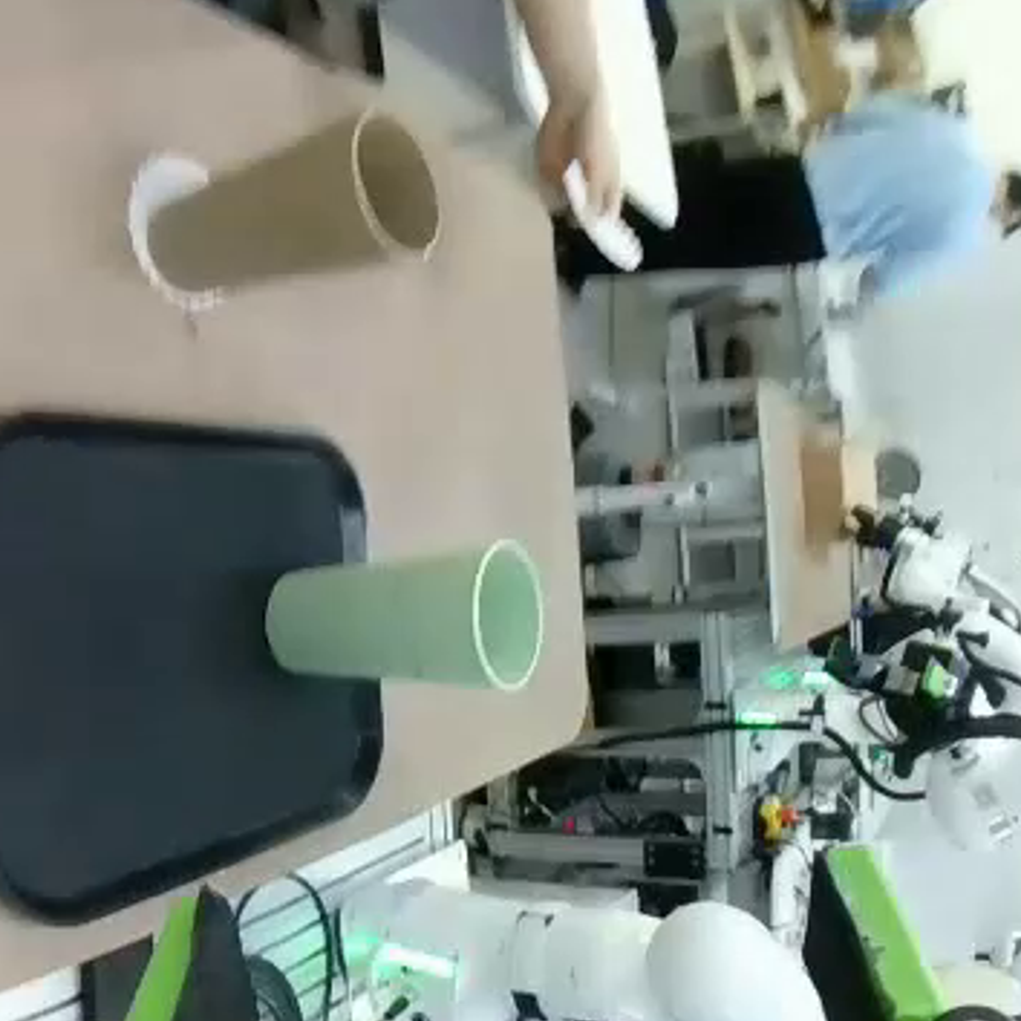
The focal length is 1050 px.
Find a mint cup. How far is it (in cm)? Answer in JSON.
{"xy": [448, 618], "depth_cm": 58.5}
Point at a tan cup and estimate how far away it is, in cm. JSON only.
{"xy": [338, 200], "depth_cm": 50.5}
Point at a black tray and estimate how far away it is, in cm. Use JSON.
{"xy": [148, 748], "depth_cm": 56.7}
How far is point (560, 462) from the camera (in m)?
1.09
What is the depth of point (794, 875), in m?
2.42
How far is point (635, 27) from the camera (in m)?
1.56
